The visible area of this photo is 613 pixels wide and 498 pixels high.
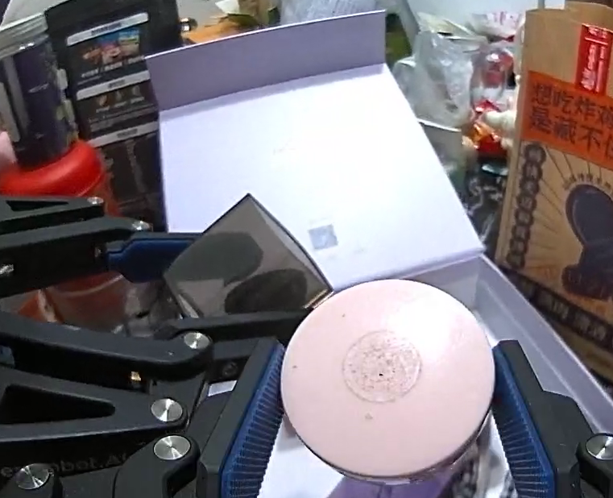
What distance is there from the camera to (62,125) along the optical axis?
365mm

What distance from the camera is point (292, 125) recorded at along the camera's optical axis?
415 millimetres

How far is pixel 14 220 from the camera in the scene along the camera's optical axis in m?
0.156

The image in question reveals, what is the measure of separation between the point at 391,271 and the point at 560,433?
0.268m

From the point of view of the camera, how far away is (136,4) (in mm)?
401

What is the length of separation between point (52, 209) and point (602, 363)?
0.338 m

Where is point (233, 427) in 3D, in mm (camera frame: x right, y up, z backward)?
(-14, -33, -88)

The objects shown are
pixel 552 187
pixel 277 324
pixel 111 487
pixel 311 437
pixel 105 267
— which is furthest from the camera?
pixel 552 187

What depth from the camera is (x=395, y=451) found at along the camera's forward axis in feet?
0.318

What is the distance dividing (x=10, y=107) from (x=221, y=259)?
0.298m

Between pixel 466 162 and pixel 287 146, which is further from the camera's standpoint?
pixel 466 162

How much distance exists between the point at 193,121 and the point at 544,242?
12.11 inches

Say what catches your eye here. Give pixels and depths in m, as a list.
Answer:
- round pink compact (389, 376): 0.106 m

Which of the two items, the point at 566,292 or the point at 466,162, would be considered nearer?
the point at 566,292

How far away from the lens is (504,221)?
1.054 ft

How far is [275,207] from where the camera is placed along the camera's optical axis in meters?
0.374

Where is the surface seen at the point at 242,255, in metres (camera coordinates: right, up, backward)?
(-0.020, -0.002, -0.154)

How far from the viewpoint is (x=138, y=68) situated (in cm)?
42.4
